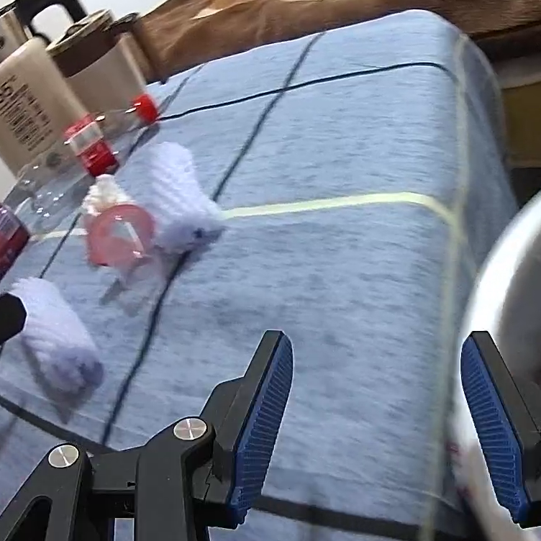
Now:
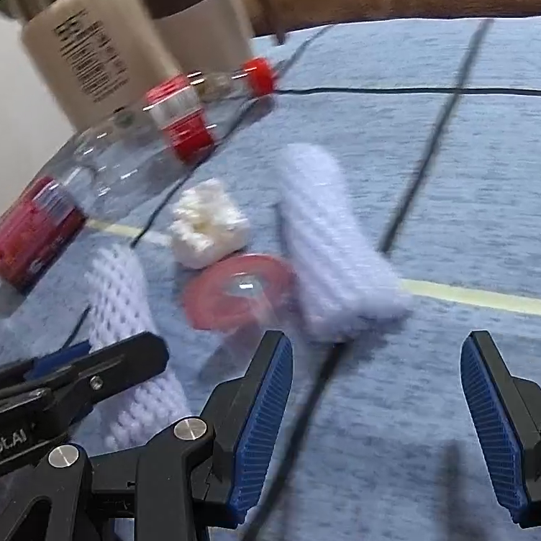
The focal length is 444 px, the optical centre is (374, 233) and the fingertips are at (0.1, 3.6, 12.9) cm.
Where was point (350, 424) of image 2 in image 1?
[184, 298]
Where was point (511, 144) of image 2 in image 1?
[310, 114]
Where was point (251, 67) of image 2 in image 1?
[139, 102]
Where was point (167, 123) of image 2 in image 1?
[80, 150]
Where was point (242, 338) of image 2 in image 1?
[128, 270]
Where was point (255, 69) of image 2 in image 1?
[142, 103]
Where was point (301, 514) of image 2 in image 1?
[156, 363]
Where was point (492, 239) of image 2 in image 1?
[282, 174]
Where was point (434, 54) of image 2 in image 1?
[273, 67]
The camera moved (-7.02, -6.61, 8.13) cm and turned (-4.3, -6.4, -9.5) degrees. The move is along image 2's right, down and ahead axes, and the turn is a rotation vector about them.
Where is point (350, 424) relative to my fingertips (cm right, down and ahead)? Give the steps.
Match in image 1: (184, 298)
Lens distortion: significant, but it mostly cancels in the depth
With the camera's turn undone = (184, 298) rotated by (4.3, 6.4, 9.5) degrees = (236, 236)
Parallax in y = 236 - 424 = -188 px
Pixels from centre = 236 - 233 = 3 px
Depth = (focal length * move down - pixels from centre * move ahead) / parallax = (444 * (-6.61) - 3 * 8.13) / (-188) = (-2934.84 - 24.39) / (-188) = -2959.23 / (-188) = 15.7 cm
Right of the camera: about -0.9 cm
Down from the camera: about 7.2 cm
From the fingertips = (right, down, depth) - fingertips = (-0.9, 7.2, 15.7) - (0.1, 3.6, 12.9) = (-1.0, 3.6, 2.8) cm
Between the fingers? no
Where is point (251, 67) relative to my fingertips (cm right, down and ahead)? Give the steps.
Match in image 1: (139, 102)
Lens distortion: too large to triangulate
Depth: about 30.6 cm
Right of the camera: about -9.1 cm
Down from the camera: about -12.4 cm
From the fingertips = (right, down, depth) - fingertips = (-9.1, -12.4, 30.6) - (0.1, 3.6, 12.9) = (-9.2, -16.0, 17.7) cm
Between the fingers? no
